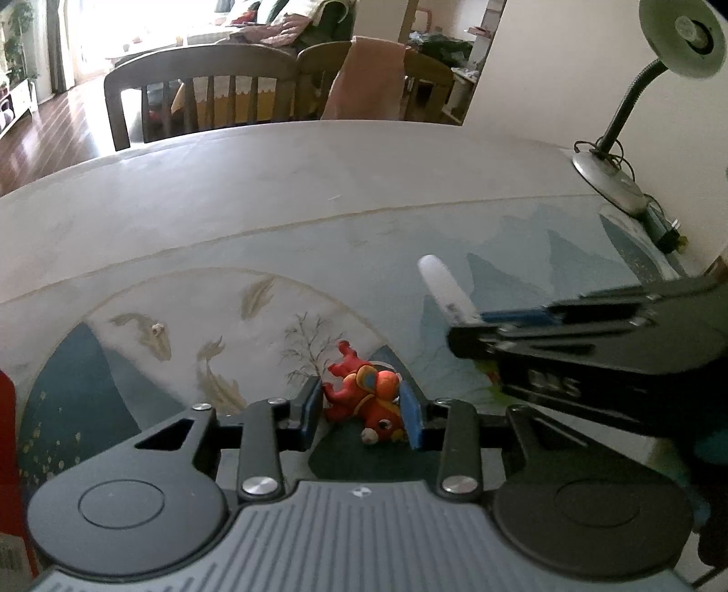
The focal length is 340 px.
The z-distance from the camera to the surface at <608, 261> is 319 mm.
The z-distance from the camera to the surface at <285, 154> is 306 mm.
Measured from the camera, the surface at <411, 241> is 260 mm away.
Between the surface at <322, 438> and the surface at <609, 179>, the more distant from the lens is the surface at <609, 179>.
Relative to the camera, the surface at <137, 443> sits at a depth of 67 mm.
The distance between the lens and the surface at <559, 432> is 77 mm.
